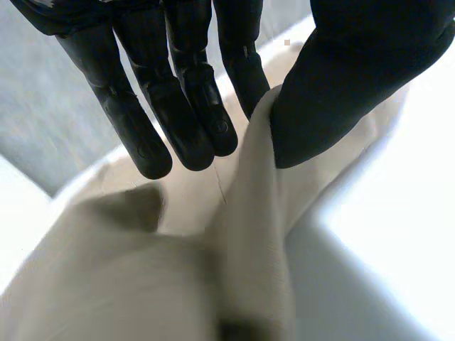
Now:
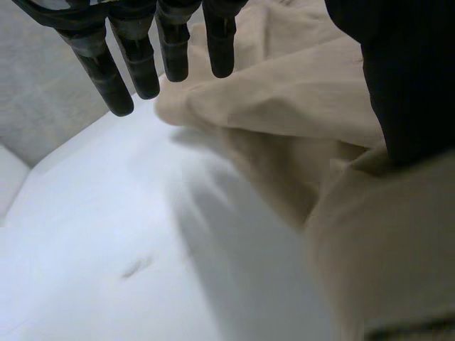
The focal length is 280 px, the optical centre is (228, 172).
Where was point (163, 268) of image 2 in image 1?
out of view
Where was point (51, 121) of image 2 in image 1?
[78, 140]
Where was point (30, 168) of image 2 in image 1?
[52, 196]
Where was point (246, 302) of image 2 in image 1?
out of view
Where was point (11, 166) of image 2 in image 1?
[29, 195]
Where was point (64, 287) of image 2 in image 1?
out of view
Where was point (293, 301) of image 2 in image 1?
out of view
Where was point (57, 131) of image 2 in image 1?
[84, 151]
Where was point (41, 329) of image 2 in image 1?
out of view
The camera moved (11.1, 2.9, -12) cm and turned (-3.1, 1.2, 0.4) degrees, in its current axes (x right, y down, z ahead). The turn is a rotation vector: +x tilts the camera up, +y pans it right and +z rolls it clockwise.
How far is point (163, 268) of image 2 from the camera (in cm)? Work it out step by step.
In image 1: out of view, so can't triangulate
Estimated depth: about 19.4 cm
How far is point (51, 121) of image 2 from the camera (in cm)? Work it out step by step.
In image 1: (78, 140)
Lens distortion: small
Corrected for the turn = (78, 140) rotated by (3.1, -1.2, -0.4) degrees = (69, 125)
Parallax in x = 69 - 51 = 18 px
Pixels from centre = 69 - 228 = -159 px
Depth = (focal length * move right - pixels from centre * move ahead) / parallax = (280 * 11.1 - (-159) * (-12)) / 18 = (3108 - 1908) / 18 = 1200 / 18 = 66.7 cm
